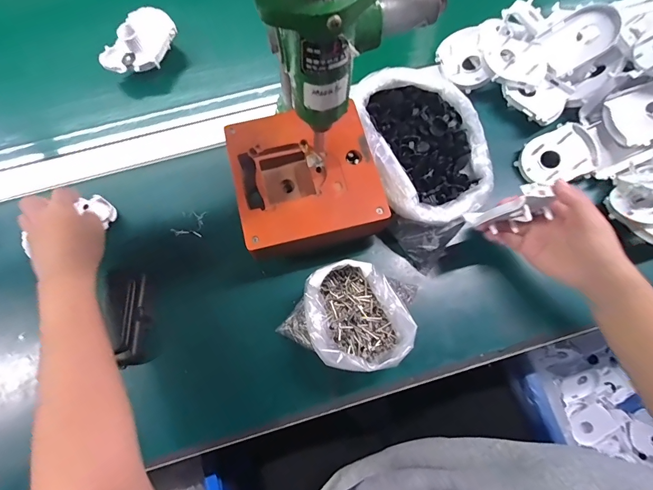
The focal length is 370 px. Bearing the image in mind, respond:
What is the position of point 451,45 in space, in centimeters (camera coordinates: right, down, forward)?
(16.7, -26.6, 50.3)

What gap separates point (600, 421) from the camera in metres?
0.70

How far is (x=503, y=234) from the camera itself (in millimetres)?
397

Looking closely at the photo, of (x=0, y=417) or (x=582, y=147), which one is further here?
(x=582, y=147)

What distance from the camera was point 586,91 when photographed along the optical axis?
46.6 cm

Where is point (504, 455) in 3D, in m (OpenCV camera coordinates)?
(0.156, 0.186, 0.323)

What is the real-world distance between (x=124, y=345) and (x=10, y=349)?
0.449 feet

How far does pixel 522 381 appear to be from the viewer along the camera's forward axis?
54.3 centimetres

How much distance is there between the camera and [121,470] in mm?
272

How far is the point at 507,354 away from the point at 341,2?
0.37 metres

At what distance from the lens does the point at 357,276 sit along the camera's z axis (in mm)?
387

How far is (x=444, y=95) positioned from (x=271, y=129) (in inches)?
8.59

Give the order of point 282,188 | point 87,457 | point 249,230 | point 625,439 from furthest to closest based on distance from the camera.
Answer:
point 625,439 → point 282,188 → point 249,230 → point 87,457

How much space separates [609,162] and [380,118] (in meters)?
0.28

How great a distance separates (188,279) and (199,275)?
0.54 inches

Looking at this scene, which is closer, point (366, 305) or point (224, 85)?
point (366, 305)

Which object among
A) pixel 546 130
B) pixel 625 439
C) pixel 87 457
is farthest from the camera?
pixel 625 439

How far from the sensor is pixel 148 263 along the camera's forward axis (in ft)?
1.37

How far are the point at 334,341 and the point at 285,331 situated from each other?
70mm

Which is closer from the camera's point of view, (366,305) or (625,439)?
(366,305)

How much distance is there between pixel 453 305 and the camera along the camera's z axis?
426 mm

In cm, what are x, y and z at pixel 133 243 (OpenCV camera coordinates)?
(-22.6, -0.1, 42.6)

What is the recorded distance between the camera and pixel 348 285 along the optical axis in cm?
38.3
